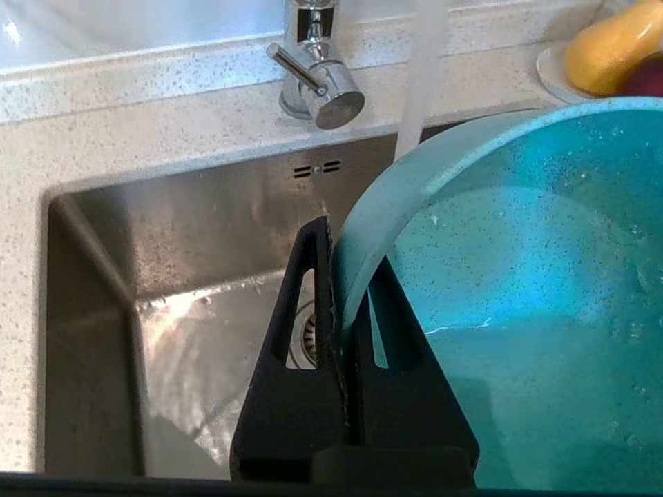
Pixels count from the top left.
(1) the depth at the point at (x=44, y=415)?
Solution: The point at (x=44, y=415) sits 27.2 cm from the camera.
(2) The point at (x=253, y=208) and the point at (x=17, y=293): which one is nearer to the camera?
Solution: Looking at the point at (x=253, y=208) and the point at (x=17, y=293), what sits nearer the lens is the point at (x=17, y=293).
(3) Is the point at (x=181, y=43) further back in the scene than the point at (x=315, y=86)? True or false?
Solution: true
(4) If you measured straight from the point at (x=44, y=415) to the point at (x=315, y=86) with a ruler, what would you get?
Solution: The direct distance between the point at (x=44, y=415) and the point at (x=315, y=86) works out to 30.0 cm.
